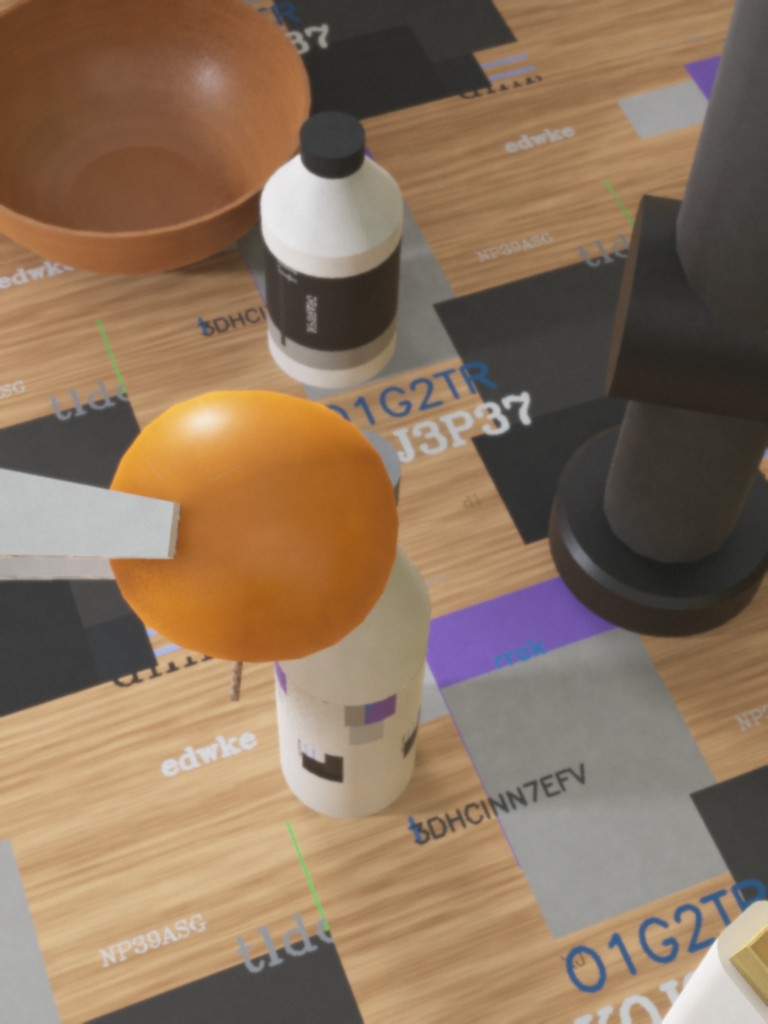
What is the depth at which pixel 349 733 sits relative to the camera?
1.978 ft

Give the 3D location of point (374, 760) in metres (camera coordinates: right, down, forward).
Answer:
(-0.004, 0.101, 0.630)

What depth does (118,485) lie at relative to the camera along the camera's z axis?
379 mm

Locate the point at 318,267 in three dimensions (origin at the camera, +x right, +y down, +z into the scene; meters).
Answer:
(-0.031, -0.115, 0.726)

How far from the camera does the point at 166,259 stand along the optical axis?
2.565ft

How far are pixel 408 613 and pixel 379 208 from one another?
0.793 ft

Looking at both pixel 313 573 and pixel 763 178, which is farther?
pixel 763 178

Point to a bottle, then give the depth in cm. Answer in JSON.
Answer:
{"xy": [332, 257], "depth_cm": 71.9}

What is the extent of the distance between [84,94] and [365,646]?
0.47m

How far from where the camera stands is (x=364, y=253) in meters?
0.72

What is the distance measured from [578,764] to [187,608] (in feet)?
1.20

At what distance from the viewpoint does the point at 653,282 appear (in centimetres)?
57.4

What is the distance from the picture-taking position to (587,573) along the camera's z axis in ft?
2.34

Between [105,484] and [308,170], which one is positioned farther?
[105,484]

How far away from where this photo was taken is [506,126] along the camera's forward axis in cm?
91.1

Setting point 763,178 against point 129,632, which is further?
point 129,632

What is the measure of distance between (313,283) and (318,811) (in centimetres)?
24.7

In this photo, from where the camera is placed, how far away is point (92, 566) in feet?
1.45
